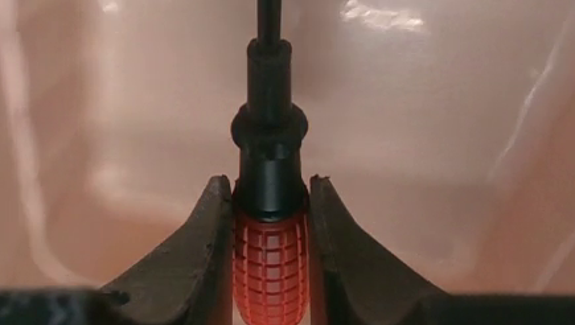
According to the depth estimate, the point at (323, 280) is 3.3in from the camera.
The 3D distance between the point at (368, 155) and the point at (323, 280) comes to 5.7in.
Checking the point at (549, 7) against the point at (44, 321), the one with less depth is the point at (44, 321).
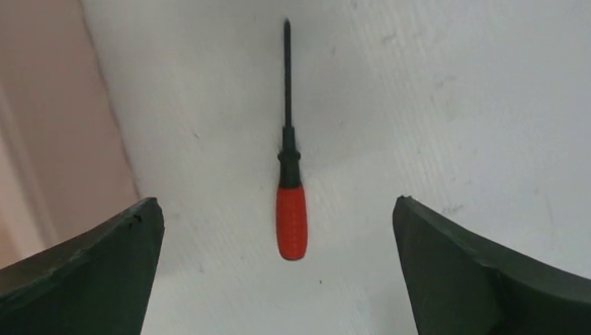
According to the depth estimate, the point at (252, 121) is 11.9in from the camera.
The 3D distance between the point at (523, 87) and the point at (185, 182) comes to 9.5in.
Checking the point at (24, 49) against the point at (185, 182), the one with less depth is the point at (24, 49).
